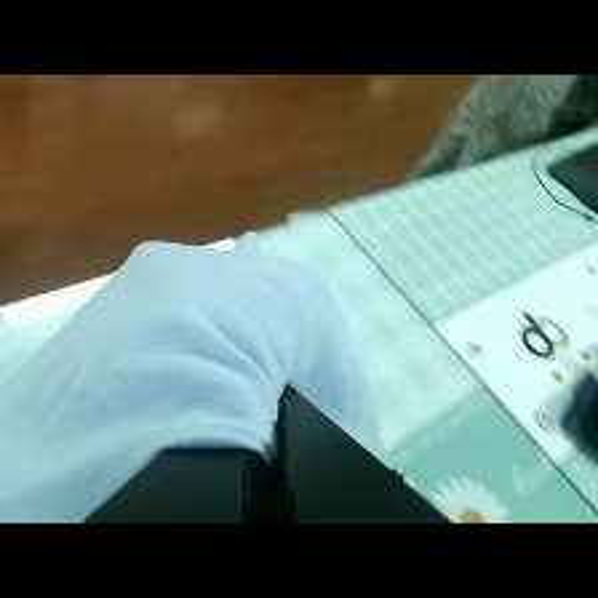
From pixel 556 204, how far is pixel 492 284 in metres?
0.359

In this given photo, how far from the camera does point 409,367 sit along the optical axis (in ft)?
2.877

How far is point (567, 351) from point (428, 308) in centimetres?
24.8

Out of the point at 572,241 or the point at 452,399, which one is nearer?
the point at 452,399

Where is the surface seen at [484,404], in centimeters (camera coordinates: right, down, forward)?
(28.3, 13.1, 88.2)

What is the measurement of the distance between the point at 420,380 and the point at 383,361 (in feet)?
0.188

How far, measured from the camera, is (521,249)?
3.763 feet

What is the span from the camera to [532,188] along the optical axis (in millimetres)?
1298

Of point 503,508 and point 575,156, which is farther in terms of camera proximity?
point 575,156

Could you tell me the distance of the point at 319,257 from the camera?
0.951 meters

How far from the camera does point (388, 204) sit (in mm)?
1093

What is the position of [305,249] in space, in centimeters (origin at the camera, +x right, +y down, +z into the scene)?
(4.0, -8.9, 95.2)

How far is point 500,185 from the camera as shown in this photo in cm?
126.3

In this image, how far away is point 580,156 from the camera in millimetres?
1422

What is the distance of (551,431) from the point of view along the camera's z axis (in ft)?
2.932

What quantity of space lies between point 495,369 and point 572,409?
0.423 feet

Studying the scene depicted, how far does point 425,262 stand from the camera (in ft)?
3.373

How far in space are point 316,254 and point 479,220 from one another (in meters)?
0.378

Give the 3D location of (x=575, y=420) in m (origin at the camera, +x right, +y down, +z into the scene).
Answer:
(0.427, 0.160, 0.923)

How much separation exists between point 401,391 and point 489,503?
0.172 metres

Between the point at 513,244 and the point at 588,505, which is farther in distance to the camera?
the point at 513,244
